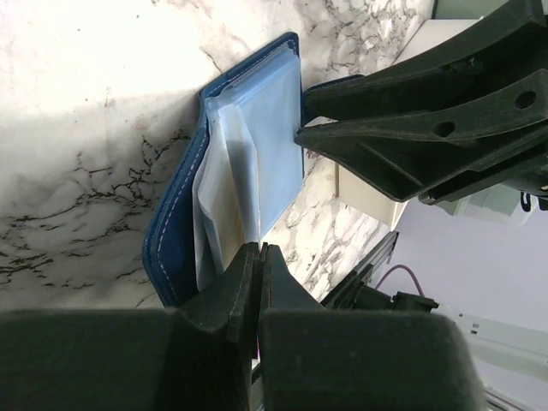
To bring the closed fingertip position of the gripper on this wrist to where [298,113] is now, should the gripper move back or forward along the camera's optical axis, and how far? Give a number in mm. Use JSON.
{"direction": "forward", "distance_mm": 47}

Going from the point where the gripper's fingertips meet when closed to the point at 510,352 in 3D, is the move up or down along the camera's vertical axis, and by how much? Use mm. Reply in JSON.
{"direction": "down", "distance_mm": 164}

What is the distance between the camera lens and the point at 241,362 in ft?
0.212

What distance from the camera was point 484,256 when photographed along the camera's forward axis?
0.751 m

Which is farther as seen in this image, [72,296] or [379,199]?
[379,199]

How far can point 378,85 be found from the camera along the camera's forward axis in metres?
0.190

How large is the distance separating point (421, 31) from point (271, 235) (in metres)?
0.315

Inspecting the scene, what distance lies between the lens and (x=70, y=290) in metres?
0.121

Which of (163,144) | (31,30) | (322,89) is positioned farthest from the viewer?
(322,89)

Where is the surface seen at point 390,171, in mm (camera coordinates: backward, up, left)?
(-207, 24, -70)

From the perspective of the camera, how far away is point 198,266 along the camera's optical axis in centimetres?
14.0

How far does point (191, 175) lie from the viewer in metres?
0.131

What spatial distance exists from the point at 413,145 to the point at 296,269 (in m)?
0.172

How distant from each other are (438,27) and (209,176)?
378 mm

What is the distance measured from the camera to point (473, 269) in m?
0.770

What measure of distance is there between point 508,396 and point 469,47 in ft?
2.988

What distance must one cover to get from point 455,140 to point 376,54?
17.9 centimetres

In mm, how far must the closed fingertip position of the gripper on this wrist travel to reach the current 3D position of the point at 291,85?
92

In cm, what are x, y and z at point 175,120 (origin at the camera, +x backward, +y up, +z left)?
(-13.5, 3.6, 4.1)

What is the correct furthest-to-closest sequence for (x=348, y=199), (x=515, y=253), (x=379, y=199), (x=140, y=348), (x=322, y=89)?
(x=515, y=253) → (x=348, y=199) → (x=379, y=199) → (x=322, y=89) → (x=140, y=348)

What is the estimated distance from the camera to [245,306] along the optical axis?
8.0 cm

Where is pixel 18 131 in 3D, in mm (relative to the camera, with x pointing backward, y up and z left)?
(-90, 21, 70)

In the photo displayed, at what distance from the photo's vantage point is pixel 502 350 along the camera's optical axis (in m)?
0.431

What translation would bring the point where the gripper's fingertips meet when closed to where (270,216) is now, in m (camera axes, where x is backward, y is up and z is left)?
(-0.058, 0.015, -0.003)

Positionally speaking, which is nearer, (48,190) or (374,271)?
(48,190)

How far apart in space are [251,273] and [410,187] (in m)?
0.139

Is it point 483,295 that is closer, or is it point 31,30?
point 31,30
